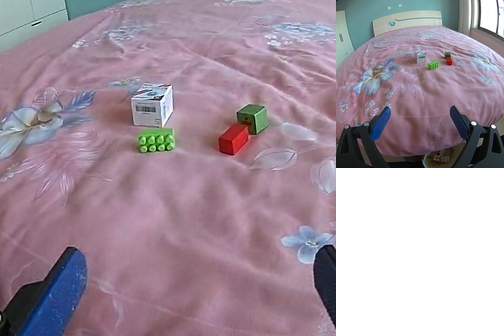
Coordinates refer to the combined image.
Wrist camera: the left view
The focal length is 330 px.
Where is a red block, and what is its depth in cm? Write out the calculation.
Position in the image: (232, 140)
Edge pixels: (220, 152), (247, 125)
Apparent span = sqrt((247 - 220)^2 + (152 - 125)^2) = 38 px
Actual span ≈ 4.9 cm
Distance from the camera = focal length * actual span / apparent span = 330 * 4.9 / 38 = 42.6 cm
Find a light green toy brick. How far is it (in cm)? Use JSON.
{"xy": [155, 140], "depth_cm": 39.8}
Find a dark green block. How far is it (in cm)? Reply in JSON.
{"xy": [252, 118], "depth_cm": 41.9}
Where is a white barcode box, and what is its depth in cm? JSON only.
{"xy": [152, 104], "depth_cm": 44.1}
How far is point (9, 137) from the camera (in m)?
0.471
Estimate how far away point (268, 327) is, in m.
0.206
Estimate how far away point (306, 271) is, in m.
0.236
